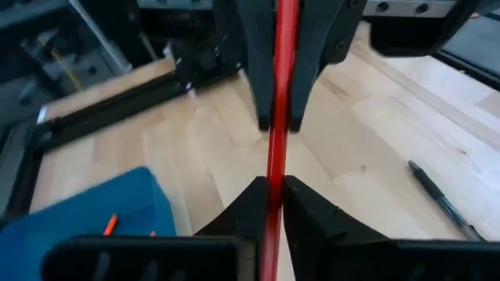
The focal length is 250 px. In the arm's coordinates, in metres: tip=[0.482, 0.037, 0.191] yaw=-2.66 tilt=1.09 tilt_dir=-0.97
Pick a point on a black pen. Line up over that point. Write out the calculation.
Black pen: pixel (467, 229)
Going straight down, the gripper lands at: (275, 187)
Offset right in the image ≈ 0.166 m
Offset up in the image ≈ 0.044 m, ignoring height (the point only appears below the landing spot because of the viewpoint)
Image right, in the arm's axes = (cos(yaw), sin(yaw)) = (cos(-2.66), sin(-2.66)) = (-0.886, -0.463)
Image up, in the arm's axes = (-sin(yaw), cos(yaw)) = (0.463, -0.886)
Move = offset right * image right + offset up * image up = 0.166 * (-0.886, -0.463) + 0.044 * (0.463, -0.886) = (-0.127, -0.116) m
Target = tip + move = (0.482, 0.037) + (-0.127, -0.116) = (0.355, -0.079) m
Distance to move = sqrt((-0.127)^2 + (-0.116)^2) = 0.172 m
Lined up already (within 0.02 m)? 0.172 >= 0.02, so no
